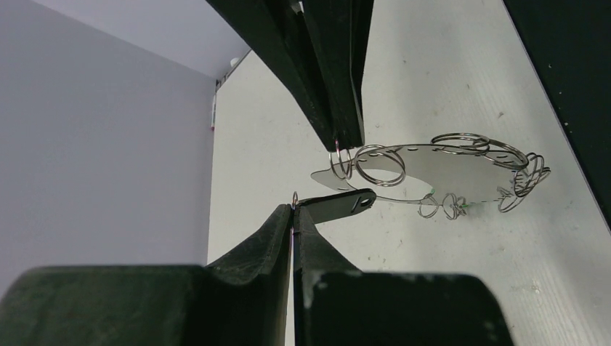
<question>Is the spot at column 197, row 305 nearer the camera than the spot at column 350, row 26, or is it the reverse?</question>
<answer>the spot at column 197, row 305</answer>
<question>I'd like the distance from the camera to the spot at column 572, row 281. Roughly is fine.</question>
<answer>24 cm</answer>
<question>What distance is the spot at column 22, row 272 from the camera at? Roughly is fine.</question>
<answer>54 cm</answer>
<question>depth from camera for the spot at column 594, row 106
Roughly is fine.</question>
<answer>25 cm</answer>
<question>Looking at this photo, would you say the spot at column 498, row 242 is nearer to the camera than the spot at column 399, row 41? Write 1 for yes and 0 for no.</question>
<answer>1</answer>
